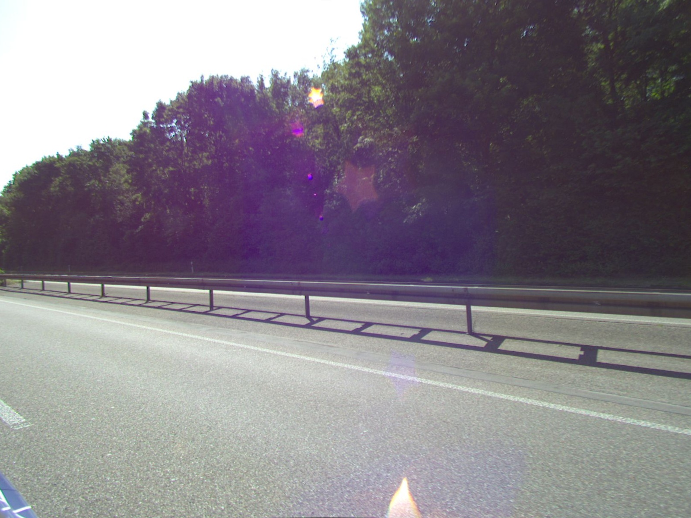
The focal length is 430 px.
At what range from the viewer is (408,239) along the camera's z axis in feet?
87.7

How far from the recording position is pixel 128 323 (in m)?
10.6

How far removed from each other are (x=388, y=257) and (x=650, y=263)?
13319 mm

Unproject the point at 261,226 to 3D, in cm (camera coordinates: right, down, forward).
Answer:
(-700, -264, 3577)

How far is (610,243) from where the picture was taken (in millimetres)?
19841

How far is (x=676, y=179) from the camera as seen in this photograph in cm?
1854

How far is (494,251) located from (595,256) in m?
4.51

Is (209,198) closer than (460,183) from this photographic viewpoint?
No

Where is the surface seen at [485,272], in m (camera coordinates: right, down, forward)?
(7.29, 0.68, 22.86)

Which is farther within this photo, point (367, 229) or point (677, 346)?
point (367, 229)

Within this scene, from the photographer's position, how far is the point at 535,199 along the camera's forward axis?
73.1 ft

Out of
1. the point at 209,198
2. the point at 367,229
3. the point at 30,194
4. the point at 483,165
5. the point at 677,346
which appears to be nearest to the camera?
the point at 677,346

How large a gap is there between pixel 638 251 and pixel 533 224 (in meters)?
4.41

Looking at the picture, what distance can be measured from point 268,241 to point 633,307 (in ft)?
100

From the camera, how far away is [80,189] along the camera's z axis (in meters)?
63.0

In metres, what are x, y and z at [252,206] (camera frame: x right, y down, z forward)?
(-8.25, -4.50, 38.01)

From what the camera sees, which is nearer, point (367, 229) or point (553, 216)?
point (553, 216)

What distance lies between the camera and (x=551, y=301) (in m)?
6.60

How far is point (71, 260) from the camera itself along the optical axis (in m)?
61.9

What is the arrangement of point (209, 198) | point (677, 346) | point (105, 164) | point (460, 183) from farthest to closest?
point (105, 164) > point (209, 198) > point (460, 183) > point (677, 346)

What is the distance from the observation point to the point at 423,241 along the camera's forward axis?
2585 centimetres

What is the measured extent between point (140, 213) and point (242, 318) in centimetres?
4743

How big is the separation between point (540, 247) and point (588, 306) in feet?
53.9
